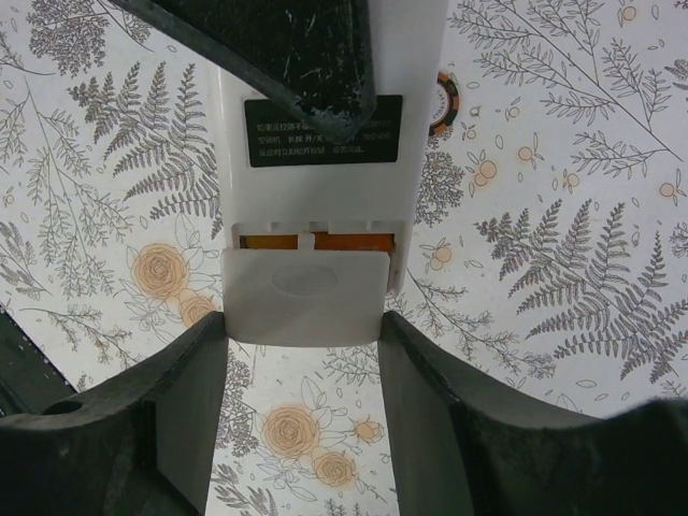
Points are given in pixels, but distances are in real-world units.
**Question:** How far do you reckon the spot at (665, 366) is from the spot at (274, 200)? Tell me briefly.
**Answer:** Somewhere around 31.0 cm.

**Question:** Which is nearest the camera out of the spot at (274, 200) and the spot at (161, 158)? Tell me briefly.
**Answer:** the spot at (274, 200)

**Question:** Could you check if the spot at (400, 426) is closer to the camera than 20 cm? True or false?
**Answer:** true

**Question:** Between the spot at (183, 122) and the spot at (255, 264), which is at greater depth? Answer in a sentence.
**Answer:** The spot at (183, 122) is further away.

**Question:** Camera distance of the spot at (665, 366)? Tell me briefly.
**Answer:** Depth: 31.6 cm.

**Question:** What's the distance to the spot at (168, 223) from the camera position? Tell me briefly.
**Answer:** Approximately 31.1 cm.

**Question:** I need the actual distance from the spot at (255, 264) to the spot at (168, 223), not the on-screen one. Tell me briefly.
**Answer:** About 20.2 cm.

